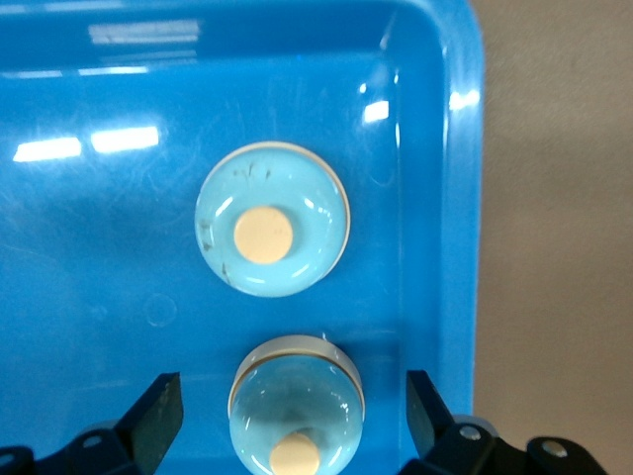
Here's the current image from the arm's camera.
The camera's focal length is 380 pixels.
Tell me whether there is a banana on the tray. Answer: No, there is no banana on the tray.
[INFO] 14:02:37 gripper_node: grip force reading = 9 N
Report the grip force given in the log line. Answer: 9 N
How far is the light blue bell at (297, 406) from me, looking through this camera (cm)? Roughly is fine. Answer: The depth is 15 centimetres.
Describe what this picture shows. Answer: Two light blue, rounded objects with cream-coloured circles on top sit in a glossy blue tray on a brown surface, with black gripper fingers at the bottom of the view.
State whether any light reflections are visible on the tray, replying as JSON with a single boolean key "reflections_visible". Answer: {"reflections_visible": true}
